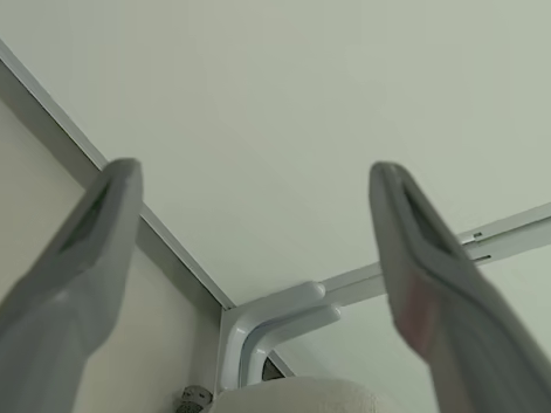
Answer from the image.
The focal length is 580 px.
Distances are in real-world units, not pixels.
Any idea how far the spot at pixel column 289, row 138 is from the spot at pixel column 2, row 383?
Answer:
72.4 centimetres
Find out if the spot at pixel column 11, row 240 is farther than 33 centimetres from the camera
Answer:
yes
From the camera, how far is the spot at pixel column 294, row 289?
Answer:
97.7 centimetres
The spot at pixel column 323, row 116 is how far from the camera?
Answer:
75.5 centimetres
What's the camera's distance to the spot at pixel column 255, row 169?
Answer:
81.5 centimetres
If you measured straight from the spot at pixel column 255, row 169 to the spot at pixel column 323, row 116 with a ruler, what would you get?
Answer:
12.8 centimetres
